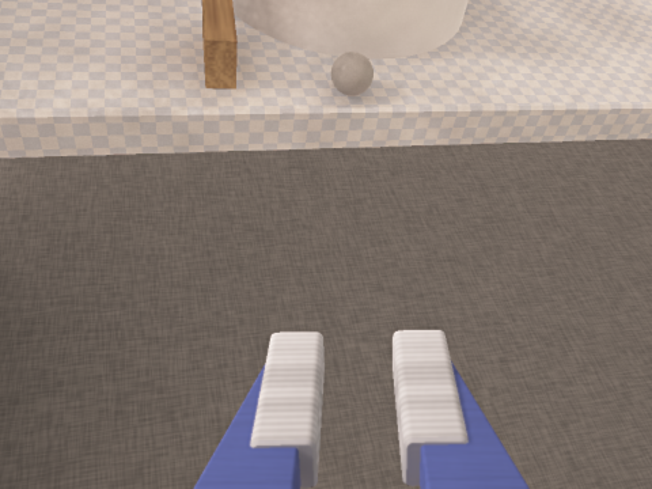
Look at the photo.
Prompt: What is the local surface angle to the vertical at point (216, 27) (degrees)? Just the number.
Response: 90

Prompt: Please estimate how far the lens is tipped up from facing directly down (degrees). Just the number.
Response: 44

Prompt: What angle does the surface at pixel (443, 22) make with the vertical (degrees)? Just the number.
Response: 0

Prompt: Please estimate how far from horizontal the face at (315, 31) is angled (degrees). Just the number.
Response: 90

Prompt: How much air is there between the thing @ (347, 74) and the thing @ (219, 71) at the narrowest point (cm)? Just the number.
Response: 5.5

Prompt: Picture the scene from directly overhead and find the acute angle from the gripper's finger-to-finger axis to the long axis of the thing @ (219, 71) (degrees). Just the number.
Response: 80

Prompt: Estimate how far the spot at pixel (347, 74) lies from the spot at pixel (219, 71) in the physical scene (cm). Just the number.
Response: 7.2

